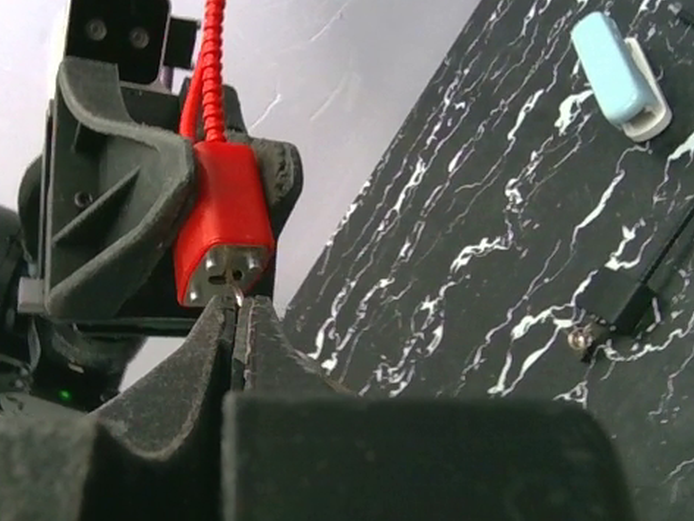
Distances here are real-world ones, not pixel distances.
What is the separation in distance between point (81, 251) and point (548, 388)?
13.09 inches

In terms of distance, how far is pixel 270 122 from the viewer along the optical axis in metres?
0.764

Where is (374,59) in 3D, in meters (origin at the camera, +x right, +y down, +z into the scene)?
(0.032, -0.248, 0.785)

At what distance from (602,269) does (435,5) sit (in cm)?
48.2

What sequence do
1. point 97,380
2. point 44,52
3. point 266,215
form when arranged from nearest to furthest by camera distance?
point 266,215
point 97,380
point 44,52

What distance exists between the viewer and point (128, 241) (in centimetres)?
16.0

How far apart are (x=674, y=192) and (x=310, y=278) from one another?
44.5 centimetres

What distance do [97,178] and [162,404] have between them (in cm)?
14.6

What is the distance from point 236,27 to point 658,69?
44.1 cm

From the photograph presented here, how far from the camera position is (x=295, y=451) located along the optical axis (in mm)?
32

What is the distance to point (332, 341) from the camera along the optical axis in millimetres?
676

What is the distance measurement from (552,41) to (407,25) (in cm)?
23.0

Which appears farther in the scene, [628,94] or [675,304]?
[628,94]

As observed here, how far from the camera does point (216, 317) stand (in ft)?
0.398

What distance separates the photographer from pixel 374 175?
0.773 meters

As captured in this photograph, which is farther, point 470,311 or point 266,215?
point 470,311

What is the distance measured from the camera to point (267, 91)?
2.463 feet

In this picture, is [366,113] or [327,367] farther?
[366,113]

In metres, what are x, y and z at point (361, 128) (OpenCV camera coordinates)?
(0.016, -0.167, 0.806)

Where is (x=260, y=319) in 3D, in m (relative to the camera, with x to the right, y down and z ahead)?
(-0.017, 0.011, 0.121)

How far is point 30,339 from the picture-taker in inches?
11.76

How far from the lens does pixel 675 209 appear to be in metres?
0.422

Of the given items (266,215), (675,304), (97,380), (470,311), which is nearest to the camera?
(266,215)
